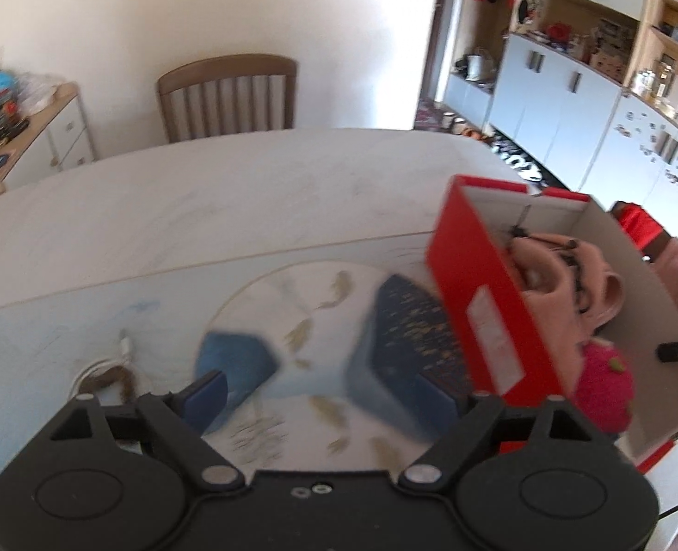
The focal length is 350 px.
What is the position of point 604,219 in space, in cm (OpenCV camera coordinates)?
(30.8, -7.0, 30.8)

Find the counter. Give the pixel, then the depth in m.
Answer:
[192, 211], 0.389 m

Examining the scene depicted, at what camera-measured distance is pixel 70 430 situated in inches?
2.59

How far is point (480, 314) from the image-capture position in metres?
0.254

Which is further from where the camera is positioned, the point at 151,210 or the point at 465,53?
the point at 465,53

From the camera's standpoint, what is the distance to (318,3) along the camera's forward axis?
0.888 m

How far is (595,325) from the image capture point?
9.21 inches

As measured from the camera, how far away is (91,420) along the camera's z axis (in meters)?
0.068

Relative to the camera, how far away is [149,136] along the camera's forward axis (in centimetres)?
102.7

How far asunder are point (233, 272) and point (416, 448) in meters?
0.231

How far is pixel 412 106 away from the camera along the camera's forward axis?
129.5 centimetres

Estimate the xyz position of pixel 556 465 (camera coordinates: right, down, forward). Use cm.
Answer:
(4.7, 3.9, 5.4)

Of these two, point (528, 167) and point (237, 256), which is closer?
point (237, 256)

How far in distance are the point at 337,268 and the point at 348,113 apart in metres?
1.095

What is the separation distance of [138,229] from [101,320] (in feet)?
0.436

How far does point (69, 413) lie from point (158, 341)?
217 mm

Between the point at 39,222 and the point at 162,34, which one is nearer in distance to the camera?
the point at 39,222

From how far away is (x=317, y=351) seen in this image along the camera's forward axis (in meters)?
0.279
